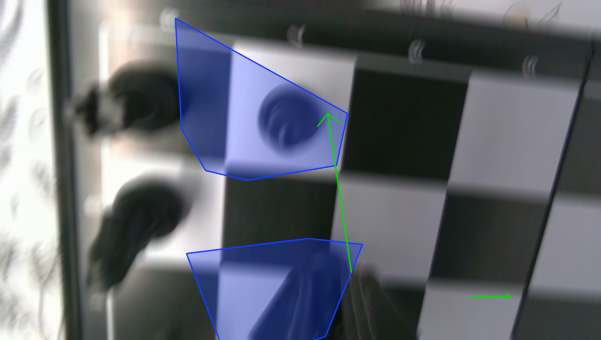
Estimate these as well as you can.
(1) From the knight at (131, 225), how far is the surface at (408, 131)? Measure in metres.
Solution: 0.074 meters
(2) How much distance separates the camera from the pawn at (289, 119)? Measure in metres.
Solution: 0.087 meters
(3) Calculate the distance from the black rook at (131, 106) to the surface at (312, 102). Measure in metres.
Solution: 0.042 meters
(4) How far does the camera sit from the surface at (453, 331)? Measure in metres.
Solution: 0.120 meters
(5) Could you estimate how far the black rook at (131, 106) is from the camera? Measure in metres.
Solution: 0.081 meters
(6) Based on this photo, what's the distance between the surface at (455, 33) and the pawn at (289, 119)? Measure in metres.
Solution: 0.050 meters
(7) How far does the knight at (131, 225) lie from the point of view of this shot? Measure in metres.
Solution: 0.091 meters
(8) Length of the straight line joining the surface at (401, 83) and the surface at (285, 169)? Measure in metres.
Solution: 0.039 meters
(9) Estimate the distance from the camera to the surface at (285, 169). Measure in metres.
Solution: 0.106 meters
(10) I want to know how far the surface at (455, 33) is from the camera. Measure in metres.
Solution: 0.095 meters
